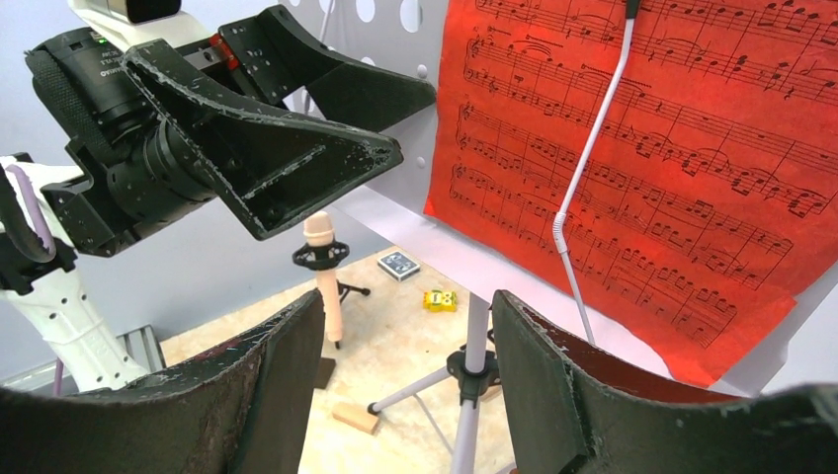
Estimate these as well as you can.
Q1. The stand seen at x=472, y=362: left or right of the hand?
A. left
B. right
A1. B.

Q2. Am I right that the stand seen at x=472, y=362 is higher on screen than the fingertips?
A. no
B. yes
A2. A.

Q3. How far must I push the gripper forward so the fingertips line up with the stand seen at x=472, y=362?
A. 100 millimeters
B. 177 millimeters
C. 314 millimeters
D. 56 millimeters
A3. A.

